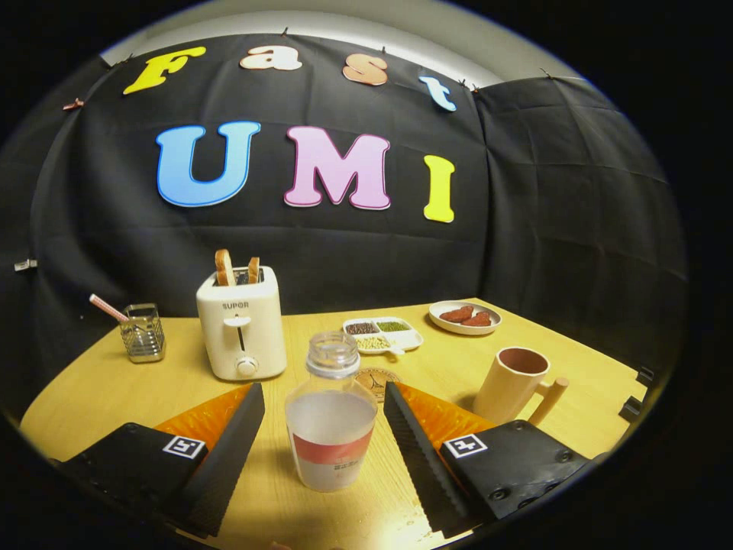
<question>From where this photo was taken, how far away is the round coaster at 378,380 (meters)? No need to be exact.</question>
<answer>About 0.36 meters</answer>
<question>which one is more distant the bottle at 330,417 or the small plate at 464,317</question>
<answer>The small plate</answer>
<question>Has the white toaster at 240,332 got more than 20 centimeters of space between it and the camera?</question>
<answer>Yes</answer>
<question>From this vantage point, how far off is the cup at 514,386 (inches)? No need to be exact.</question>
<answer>About 9 inches</answer>
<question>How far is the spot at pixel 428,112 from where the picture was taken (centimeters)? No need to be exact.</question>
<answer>About 84 centimeters</answer>
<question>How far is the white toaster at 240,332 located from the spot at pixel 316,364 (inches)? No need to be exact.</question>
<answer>About 9 inches</answer>
